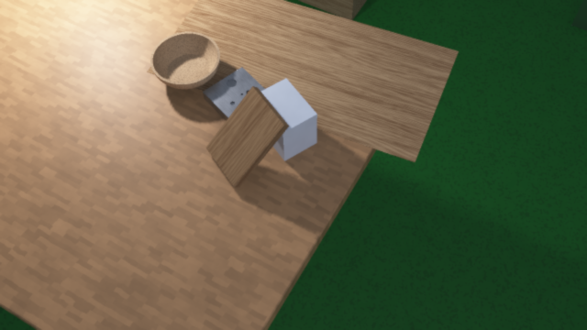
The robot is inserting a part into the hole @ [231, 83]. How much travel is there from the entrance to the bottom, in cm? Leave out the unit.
0.5
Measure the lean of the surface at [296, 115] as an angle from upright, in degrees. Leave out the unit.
90
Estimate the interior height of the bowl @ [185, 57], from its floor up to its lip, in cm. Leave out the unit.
3.6
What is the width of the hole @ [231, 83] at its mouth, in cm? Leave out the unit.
1.9
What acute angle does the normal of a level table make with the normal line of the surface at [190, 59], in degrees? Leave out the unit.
1
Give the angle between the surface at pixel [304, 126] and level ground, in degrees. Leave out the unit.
89
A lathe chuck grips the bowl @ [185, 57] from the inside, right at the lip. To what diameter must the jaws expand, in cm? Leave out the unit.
12.0
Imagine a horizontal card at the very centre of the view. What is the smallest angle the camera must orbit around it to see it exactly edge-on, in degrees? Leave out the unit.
58
